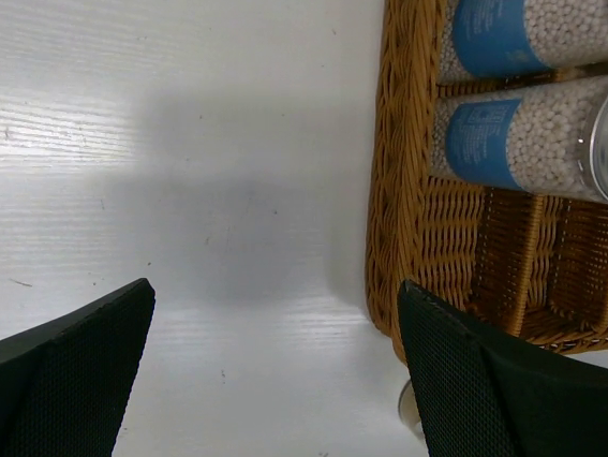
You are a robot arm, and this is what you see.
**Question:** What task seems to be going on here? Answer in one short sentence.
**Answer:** A gripper seems to be placing containers into a basket or taking them out of it.

**Question:** Tell me how far it is between the tray at column 403, row 191 and pixel column 84, row 142. Give it in m. Round it.
**Answer:** 0.19 m

**Question:** Pixel column 84, row 142 is how far from the camera? Give it in m. Round it.
**Answer:** 0.24 m

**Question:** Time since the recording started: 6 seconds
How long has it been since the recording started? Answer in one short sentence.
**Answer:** It has been 6 seconds since the recording started.

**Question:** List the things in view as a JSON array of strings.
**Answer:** ["white table", "wicker basket", "two clear containers with blue labels", "black gripper fingers", "small partly hidden object"]

**Question:** What's the camera's distance to pixel column 88, row 248? Give it in m. Round it.
**Answer:** 0.26 m

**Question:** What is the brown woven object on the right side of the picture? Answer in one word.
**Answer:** Basket

**Question:** How far away from the viewer does pixel column 557, row 231 sit? Give it in m. Round it.
**Answer:** 0.37 m

